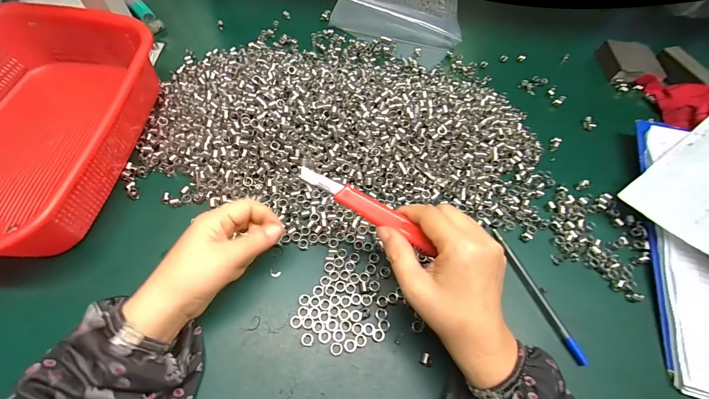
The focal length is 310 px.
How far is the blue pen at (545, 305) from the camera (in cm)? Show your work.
Opposite edges: (491, 229), (585, 365)
Real size across the view ≈ 16.8 cm
Size in the image = sqrt((585 - 491)^2 + (365 - 229)^2) = 165 px
Distance = focal length * real size / size in the image = 310 * 16.8 / 165 = 31.6 cm
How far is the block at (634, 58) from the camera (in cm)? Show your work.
Opposite edges: (596, 59), (660, 63)
Real size across the view ≈ 10.3 cm
Size in the image = sqrt((660 - 596)^2 + (63 - 59)^2) = 64 px
Distance = focal length * real size / size in the image = 310 * 10.3 / 64 = 49.9 cm
